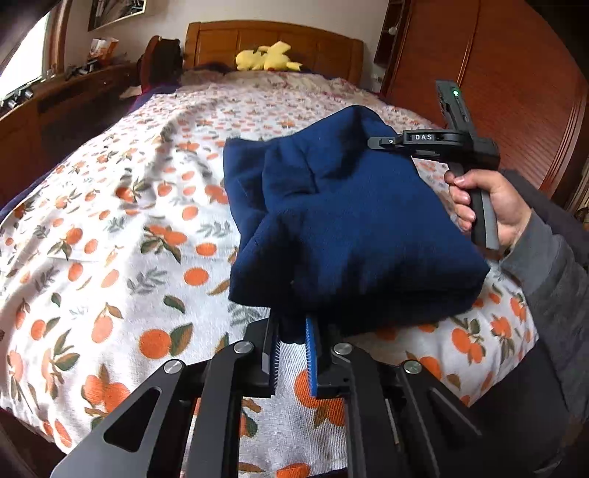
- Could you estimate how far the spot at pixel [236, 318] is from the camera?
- 0.148 m
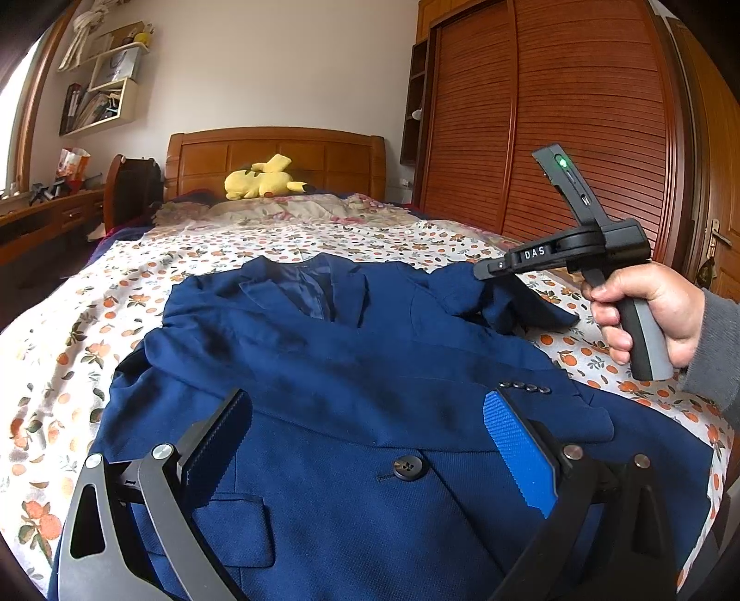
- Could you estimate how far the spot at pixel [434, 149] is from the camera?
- 1.463 m
